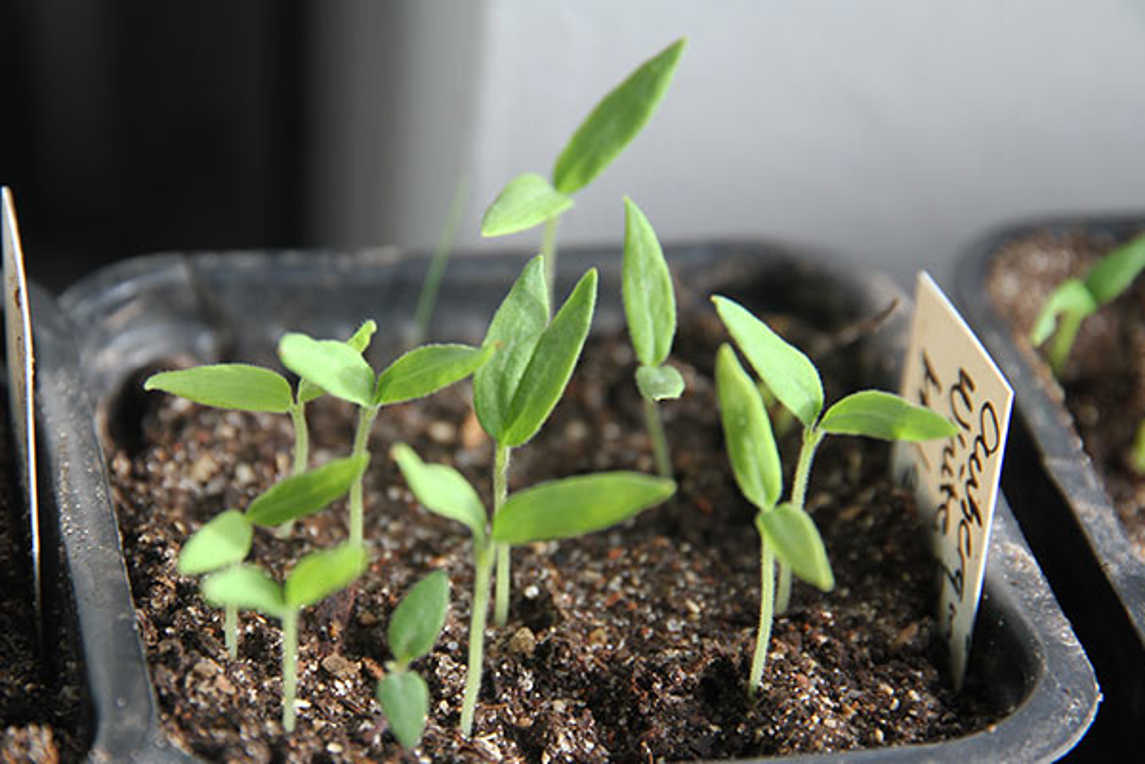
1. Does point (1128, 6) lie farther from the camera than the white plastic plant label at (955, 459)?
Yes.
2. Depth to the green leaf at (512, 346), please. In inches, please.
The camera is 8.7 inches from the green leaf at (512, 346).
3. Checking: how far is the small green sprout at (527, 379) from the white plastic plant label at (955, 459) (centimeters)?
approx 5.2 centimeters
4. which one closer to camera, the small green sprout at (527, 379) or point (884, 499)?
The small green sprout at (527, 379), it seems.
